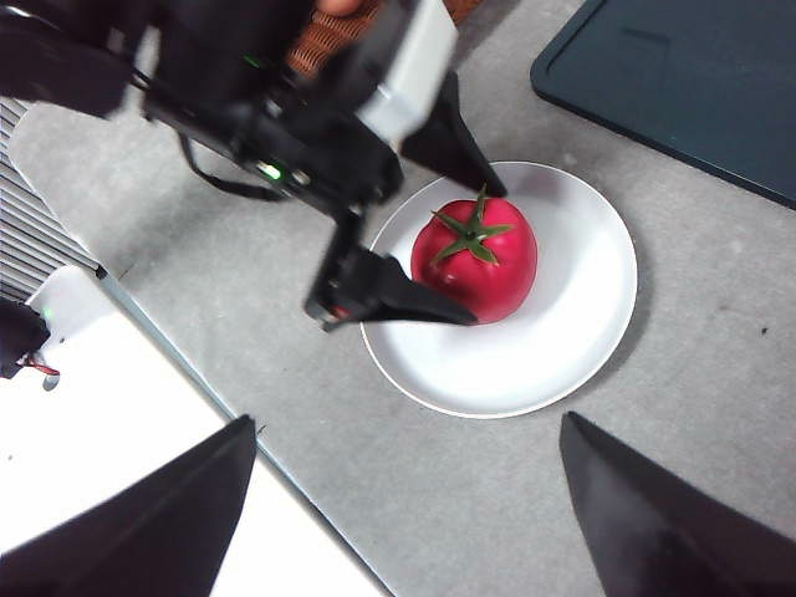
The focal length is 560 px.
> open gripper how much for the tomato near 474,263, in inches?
2.9 in.
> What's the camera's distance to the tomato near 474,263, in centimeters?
32.4 cm.
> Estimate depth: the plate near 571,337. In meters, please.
0.351 m.
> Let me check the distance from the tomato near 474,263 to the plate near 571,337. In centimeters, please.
8.3 cm.
